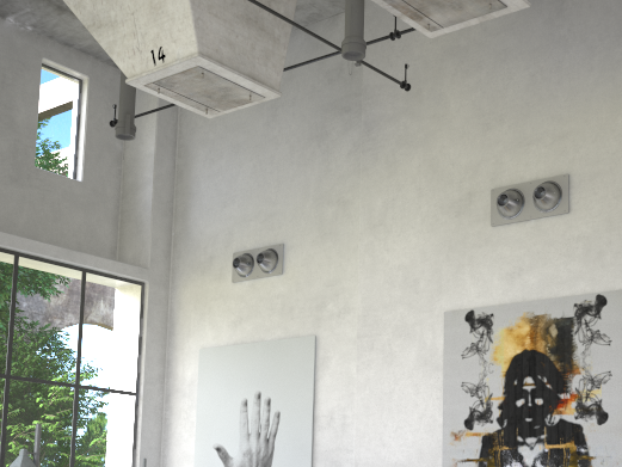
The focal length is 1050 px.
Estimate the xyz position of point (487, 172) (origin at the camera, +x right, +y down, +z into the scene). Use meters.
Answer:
(2.13, -0.73, 12.75)

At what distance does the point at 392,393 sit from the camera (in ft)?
42.4

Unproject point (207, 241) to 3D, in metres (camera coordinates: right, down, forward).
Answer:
(-1.61, 0.15, 16.52)

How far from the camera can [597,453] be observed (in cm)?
1092

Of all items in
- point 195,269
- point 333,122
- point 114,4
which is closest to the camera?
point 114,4

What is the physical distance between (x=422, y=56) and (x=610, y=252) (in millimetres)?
3923

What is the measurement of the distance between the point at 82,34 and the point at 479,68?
6649 mm

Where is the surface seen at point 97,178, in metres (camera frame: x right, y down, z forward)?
(-3.39, -0.84, 17.15)

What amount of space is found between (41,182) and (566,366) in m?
8.75

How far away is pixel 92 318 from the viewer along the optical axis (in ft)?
146

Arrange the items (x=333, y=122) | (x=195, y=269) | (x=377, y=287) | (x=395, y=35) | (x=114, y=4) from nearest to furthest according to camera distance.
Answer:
(x=114, y=4) → (x=395, y=35) → (x=377, y=287) → (x=333, y=122) → (x=195, y=269)

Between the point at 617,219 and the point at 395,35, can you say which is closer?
the point at 617,219

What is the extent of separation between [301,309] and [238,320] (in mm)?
1261

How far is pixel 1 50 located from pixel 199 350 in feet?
17.3

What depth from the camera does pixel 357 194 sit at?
14671 mm

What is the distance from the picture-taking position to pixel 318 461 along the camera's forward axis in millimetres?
14053

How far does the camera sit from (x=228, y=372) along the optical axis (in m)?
15.5

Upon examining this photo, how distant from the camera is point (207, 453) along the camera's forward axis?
50.7ft

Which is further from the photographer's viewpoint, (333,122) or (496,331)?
(333,122)

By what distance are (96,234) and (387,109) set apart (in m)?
5.52

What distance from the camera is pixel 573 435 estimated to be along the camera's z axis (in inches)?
439

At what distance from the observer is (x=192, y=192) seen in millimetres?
16981

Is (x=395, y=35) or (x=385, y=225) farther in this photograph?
(x=385, y=225)
